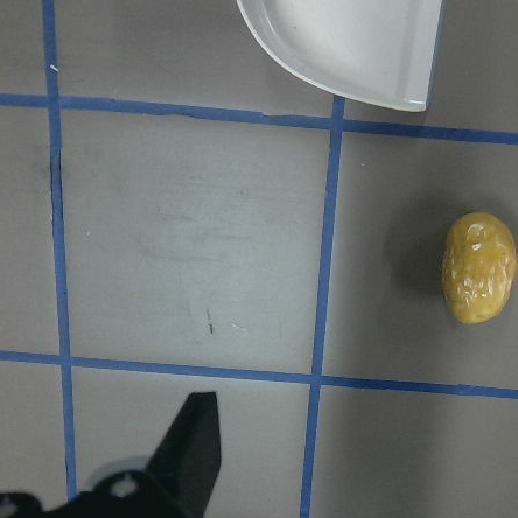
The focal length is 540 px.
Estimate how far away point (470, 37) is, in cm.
43.4
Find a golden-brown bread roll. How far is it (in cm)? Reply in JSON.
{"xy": [480, 267], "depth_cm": 43.3}
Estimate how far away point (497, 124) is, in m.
0.458
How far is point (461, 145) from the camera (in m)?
0.464
